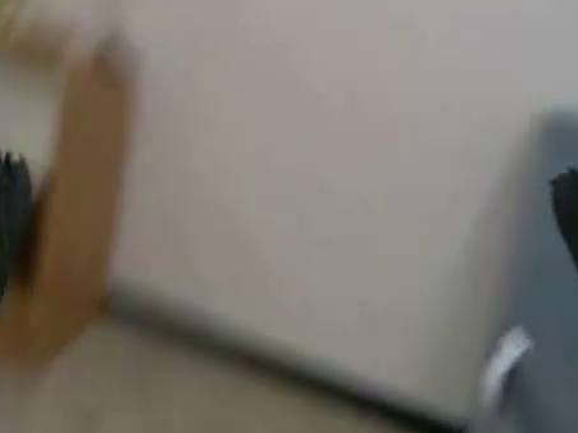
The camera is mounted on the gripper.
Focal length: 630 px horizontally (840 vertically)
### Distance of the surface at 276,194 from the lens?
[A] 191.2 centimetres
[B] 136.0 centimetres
[B]

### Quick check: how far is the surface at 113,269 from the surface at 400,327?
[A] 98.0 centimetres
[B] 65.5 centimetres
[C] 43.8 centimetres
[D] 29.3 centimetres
[B]

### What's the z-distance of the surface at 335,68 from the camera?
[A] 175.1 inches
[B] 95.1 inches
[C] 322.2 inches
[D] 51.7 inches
[D]

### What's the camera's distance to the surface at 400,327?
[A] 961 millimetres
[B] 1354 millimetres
[B]

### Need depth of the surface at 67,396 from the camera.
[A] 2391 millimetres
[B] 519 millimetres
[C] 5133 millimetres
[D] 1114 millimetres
[D]

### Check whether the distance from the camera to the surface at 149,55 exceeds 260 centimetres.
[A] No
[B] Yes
[A]

